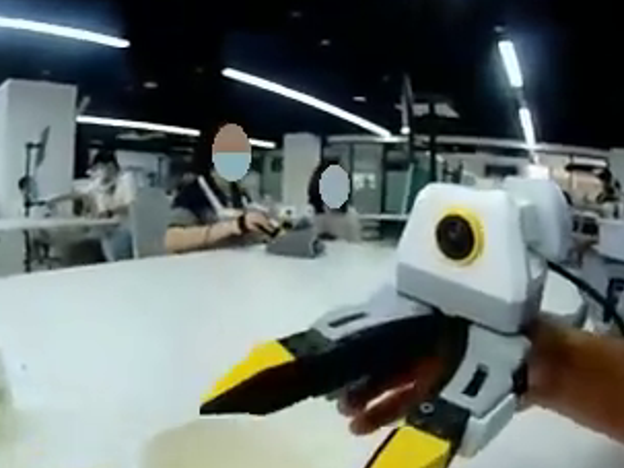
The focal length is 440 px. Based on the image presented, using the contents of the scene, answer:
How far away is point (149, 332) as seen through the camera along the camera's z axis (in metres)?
0.58

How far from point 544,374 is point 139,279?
888 mm

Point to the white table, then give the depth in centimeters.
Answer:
[128, 335], 55.6 centimeters

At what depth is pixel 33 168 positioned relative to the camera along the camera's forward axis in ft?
12.26

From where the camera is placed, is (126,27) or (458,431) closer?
(458,431)

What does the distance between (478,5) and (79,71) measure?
4.26 meters

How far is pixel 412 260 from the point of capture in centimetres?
22.9

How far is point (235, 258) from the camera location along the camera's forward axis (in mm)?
1320

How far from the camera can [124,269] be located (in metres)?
1.07

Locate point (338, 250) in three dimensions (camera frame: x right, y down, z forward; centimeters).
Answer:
(10.2, 6.1, 165.7)

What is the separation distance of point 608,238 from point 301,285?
2605 mm

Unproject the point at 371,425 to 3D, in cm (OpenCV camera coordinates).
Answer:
(3.8, 11.0, 23.6)

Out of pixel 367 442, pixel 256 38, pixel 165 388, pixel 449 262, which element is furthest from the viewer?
pixel 256 38

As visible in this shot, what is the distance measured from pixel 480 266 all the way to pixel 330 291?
730 mm

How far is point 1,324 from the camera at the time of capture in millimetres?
535

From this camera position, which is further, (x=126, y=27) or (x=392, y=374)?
(x=126, y=27)

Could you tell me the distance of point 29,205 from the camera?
3.63m

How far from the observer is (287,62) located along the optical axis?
4690 millimetres
